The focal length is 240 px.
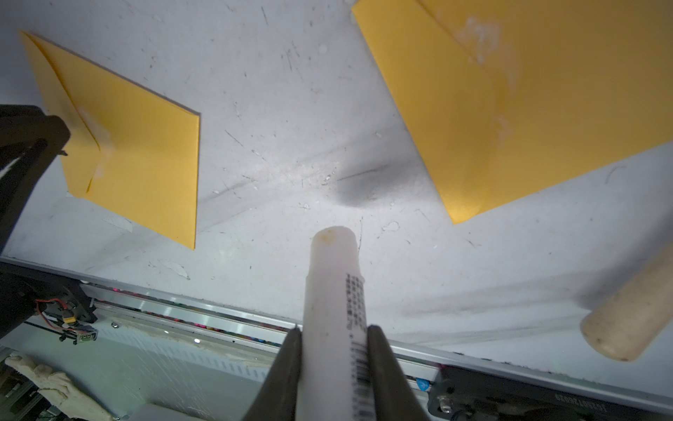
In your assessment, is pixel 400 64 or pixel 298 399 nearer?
pixel 298 399

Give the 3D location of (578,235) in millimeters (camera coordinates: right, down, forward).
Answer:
(129, 15, 123)

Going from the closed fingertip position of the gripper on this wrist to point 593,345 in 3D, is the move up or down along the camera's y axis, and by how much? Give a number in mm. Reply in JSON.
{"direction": "down", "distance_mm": 20}

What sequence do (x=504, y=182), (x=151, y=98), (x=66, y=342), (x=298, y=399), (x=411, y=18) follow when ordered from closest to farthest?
(x=298, y=399)
(x=411, y=18)
(x=504, y=182)
(x=151, y=98)
(x=66, y=342)

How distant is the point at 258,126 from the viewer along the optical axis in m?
0.132

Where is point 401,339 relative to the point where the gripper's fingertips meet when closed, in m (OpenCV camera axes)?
(0.058, 0.054, 0.103)

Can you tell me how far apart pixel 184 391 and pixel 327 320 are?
459 mm

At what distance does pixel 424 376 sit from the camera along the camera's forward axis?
0.724ft

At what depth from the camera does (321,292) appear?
0.280ft

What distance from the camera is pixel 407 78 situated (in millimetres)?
105

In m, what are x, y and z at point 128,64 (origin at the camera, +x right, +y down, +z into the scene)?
(-0.113, -0.073, 0.130)

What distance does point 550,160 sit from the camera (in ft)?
0.353

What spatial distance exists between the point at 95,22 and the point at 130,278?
217mm

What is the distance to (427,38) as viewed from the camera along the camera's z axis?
0.315 feet

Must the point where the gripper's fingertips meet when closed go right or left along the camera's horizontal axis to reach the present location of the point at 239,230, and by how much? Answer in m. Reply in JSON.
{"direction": "left", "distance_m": 0.069}

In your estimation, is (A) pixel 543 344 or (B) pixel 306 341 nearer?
(B) pixel 306 341

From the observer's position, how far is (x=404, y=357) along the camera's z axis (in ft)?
0.684

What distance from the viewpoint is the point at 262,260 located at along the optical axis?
18.6 centimetres

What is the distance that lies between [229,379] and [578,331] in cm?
36.9

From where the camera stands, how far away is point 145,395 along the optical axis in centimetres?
44.4

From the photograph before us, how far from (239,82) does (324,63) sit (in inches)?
1.82

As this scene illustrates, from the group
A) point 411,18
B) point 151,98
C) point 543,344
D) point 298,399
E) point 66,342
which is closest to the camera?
point 298,399

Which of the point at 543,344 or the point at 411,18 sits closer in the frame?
the point at 411,18

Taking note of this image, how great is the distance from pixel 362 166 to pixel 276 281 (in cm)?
12.0

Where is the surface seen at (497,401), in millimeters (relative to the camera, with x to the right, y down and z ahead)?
(136, 150, 194)

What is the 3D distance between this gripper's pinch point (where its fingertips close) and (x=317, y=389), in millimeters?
31

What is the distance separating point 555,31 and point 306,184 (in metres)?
0.123
